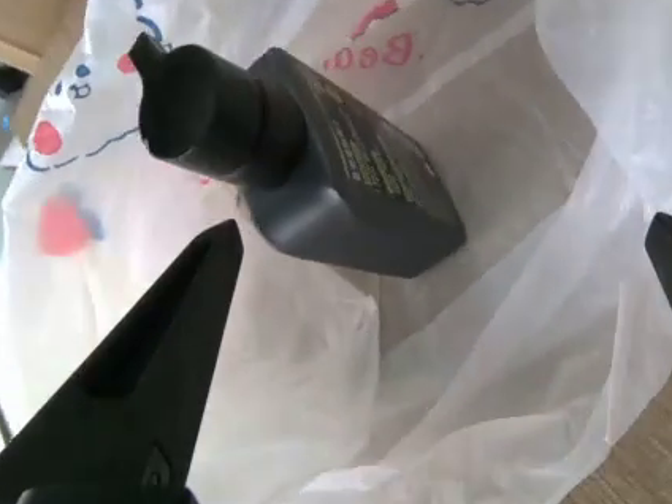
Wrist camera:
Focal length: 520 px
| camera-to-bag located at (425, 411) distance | 8.0 inches |
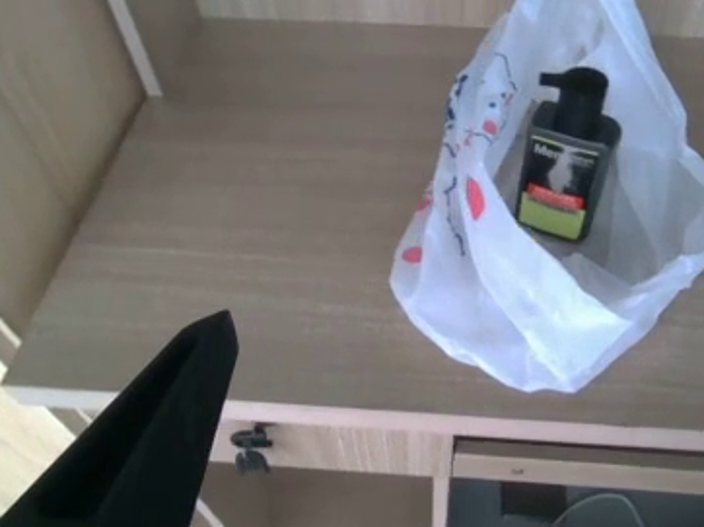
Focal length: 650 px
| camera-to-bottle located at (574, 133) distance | 17.2 inches |
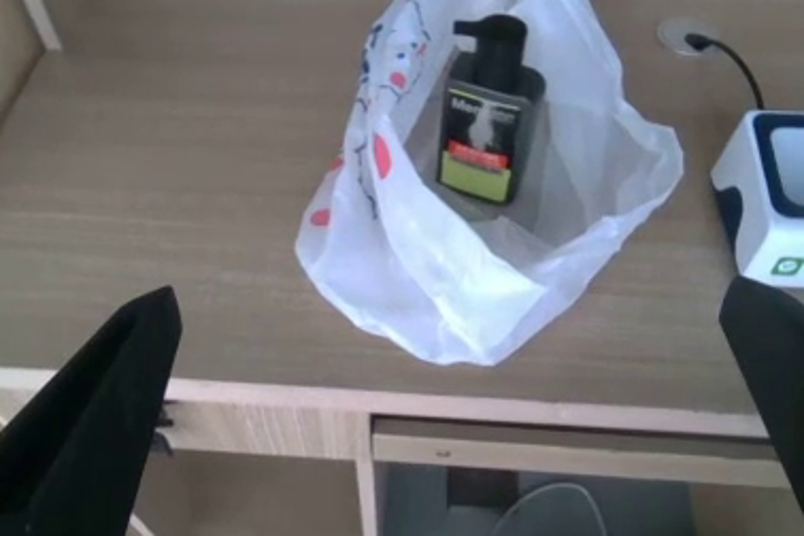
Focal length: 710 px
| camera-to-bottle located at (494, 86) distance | 17.5 inches |
